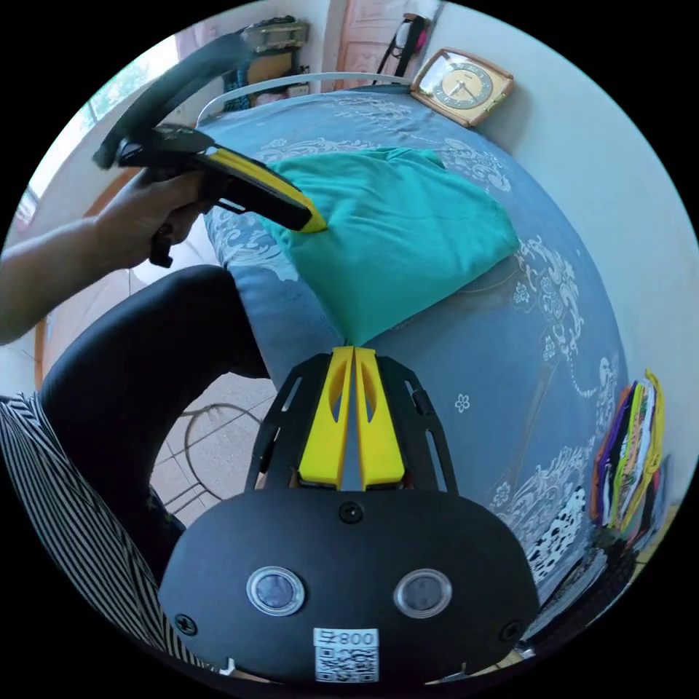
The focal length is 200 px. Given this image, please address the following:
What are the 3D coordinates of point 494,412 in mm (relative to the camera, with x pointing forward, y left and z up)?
(330, -274, -111)

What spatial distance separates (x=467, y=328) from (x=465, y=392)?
0.121 m

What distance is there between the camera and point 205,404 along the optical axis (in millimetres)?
968

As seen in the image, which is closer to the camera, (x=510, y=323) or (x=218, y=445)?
(x=510, y=323)

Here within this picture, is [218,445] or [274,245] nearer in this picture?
[274,245]

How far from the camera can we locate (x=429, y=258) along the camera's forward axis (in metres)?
0.322

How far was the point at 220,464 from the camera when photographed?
3.041 feet

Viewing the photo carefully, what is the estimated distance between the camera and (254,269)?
0.322 m

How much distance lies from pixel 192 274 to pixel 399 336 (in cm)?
38.4

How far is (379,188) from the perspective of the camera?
0.338m

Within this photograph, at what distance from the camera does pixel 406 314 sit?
0.327m

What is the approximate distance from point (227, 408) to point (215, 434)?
0.179 meters

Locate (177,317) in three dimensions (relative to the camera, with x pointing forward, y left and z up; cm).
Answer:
(23.8, 26.5, 5.6)

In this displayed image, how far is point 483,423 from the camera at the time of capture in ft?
1.065

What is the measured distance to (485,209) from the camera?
347 mm

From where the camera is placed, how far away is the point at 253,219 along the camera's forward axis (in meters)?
0.337

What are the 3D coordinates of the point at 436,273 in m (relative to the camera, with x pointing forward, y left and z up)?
(0.325, -0.148, 0.144)

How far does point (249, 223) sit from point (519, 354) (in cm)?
63.5

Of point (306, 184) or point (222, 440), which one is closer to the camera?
point (306, 184)

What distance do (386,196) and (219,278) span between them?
1.185 feet
